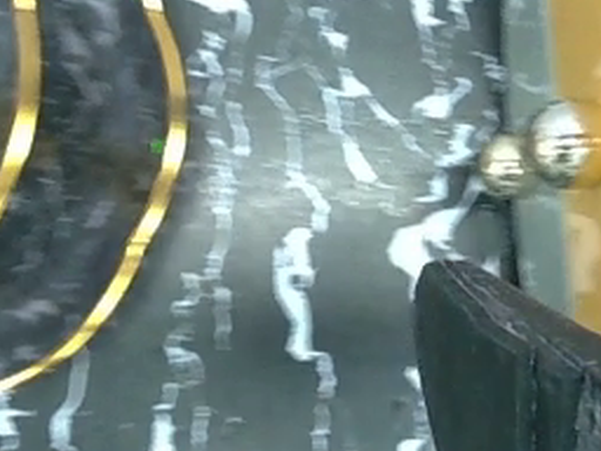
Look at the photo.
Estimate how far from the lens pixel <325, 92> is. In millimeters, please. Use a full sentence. Pixel <325, 92> appears at a camera distance of 376 mm.
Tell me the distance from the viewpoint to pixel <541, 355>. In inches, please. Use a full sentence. The camera is separated from pixel <541, 355> by 4.1 in.
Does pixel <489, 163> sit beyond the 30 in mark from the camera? No.
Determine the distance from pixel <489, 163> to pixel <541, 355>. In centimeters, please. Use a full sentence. From pixel <489, 163> to pixel <541, 355> it is 21.5 cm.
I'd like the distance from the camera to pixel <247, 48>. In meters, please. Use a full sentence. In this image, the depth of pixel <247, 48> is roughly 0.377 m.
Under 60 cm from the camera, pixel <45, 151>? Yes.
